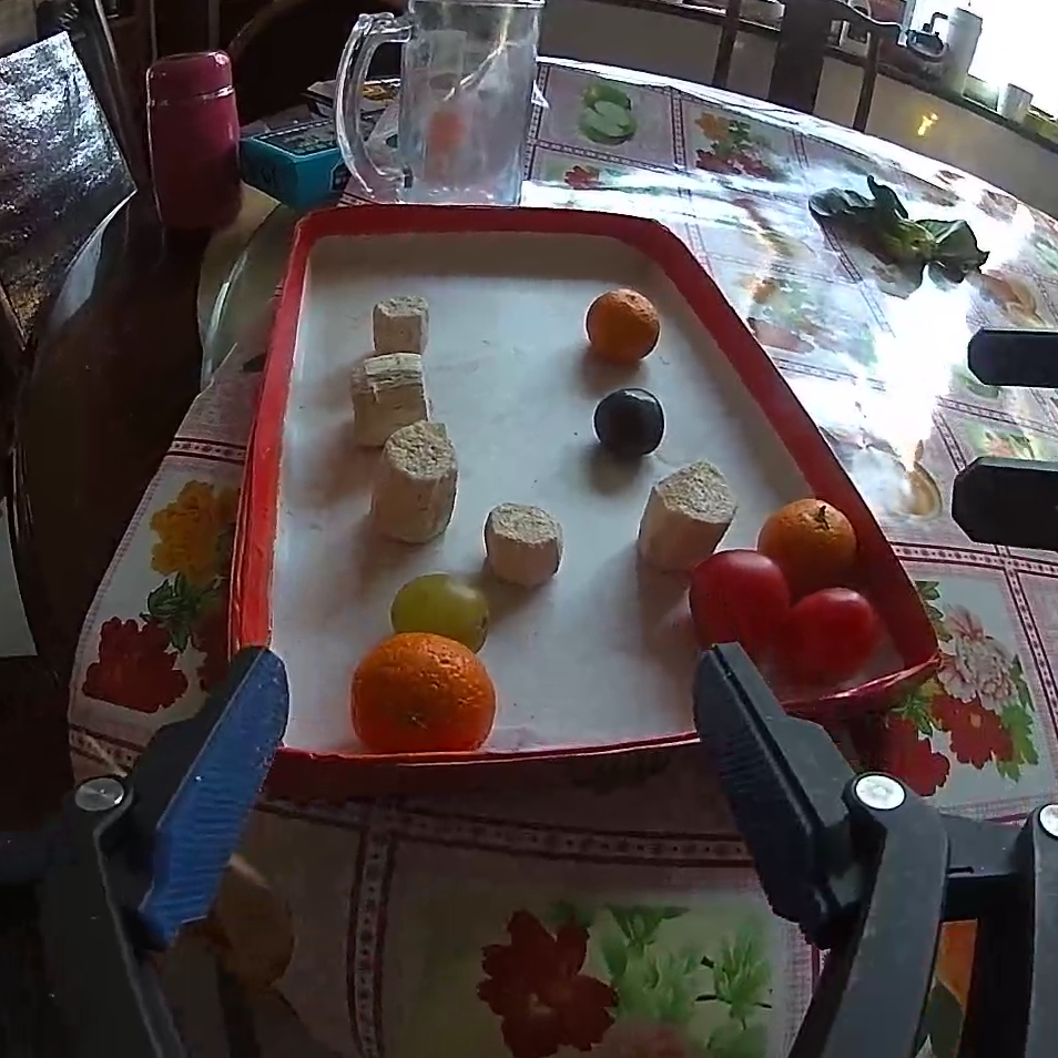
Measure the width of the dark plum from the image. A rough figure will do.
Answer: Maybe 3 centimeters.
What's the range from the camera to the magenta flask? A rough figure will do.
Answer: 41 centimeters from the camera.
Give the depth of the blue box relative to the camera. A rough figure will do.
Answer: Estimated at 40 centimeters.
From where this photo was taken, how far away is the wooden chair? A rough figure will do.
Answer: 45 centimeters.
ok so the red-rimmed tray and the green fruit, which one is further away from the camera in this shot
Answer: I think the red-rimmed tray.
